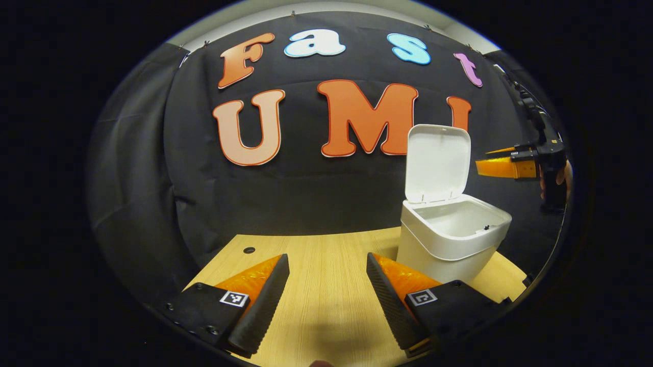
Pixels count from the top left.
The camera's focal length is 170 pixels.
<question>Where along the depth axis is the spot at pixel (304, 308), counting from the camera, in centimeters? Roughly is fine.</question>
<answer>About 31 centimeters.</answer>
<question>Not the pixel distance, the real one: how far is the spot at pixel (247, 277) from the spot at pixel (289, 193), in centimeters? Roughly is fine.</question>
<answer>Roughly 51 centimeters in a straight line.</answer>
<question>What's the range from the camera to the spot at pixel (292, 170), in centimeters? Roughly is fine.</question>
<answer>56 centimeters from the camera.</answer>
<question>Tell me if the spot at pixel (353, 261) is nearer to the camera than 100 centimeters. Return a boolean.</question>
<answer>True</answer>
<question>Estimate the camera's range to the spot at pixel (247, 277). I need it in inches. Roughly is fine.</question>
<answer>4 inches from the camera.</answer>
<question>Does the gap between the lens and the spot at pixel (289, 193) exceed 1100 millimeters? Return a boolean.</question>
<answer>False</answer>
